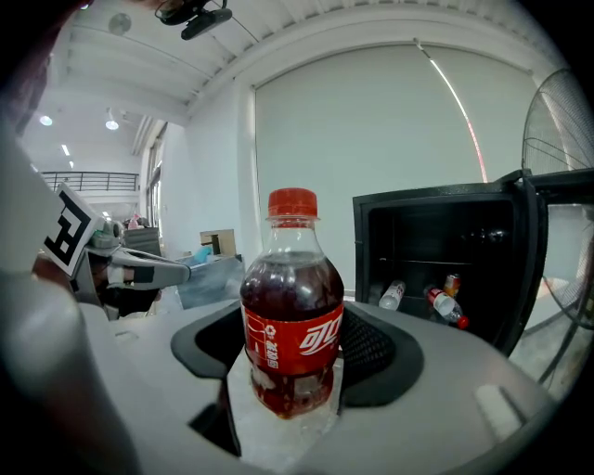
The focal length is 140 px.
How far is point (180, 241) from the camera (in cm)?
171.4
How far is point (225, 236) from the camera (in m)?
1.131
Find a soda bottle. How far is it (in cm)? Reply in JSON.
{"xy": [291, 292], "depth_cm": 6.9}
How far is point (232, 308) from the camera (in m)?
0.086
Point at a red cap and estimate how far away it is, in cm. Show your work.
Pixel: (285, 201)
Opposite edges: (268, 202), (316, 202)
Size in pixels = 316 − 268 = 48 px
Actual size ≈ 3.1 cm
Depth = focal length × actual size ÷ size in pixels = 140 × 3.1 ÷ 48 = 9.0 cm
